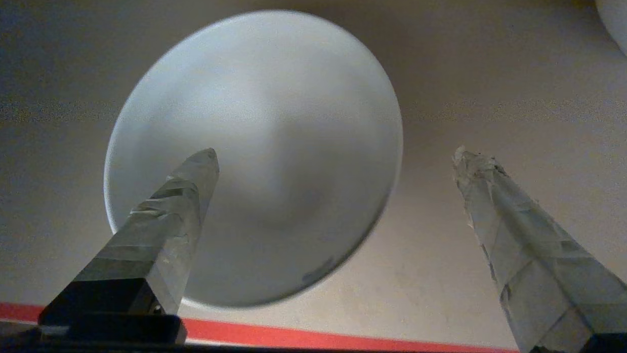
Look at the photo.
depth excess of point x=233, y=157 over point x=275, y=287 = 0.057 meters
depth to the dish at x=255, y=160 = 0.173 meters
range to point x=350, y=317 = 0.154 meters
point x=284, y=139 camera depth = 0.174 meters
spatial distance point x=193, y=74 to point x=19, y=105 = 0.181 meters
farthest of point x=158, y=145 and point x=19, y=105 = point x=19, y=105
